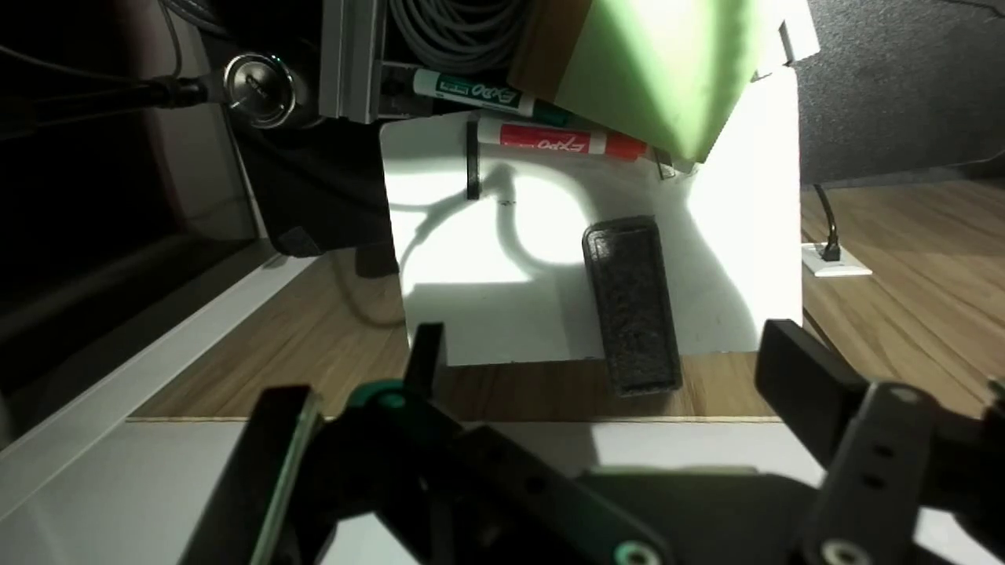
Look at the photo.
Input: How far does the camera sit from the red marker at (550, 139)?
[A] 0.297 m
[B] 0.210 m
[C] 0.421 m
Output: C
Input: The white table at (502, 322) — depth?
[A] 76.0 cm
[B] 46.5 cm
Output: B
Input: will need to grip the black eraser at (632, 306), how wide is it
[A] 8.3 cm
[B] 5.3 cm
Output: B
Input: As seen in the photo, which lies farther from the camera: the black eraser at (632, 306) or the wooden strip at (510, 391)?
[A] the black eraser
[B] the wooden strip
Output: B
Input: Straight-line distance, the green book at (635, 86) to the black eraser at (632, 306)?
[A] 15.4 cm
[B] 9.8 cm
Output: A
